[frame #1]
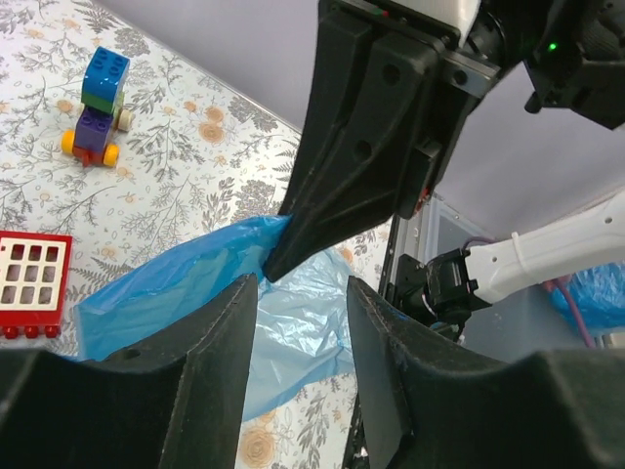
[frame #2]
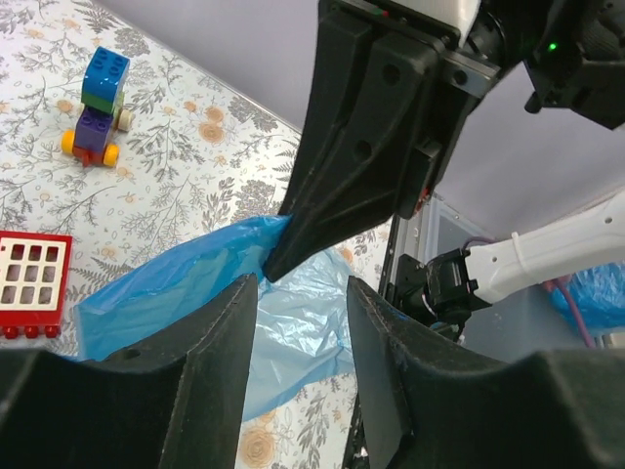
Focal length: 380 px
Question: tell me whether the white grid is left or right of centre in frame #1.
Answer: left

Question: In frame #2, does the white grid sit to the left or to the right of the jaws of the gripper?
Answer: left

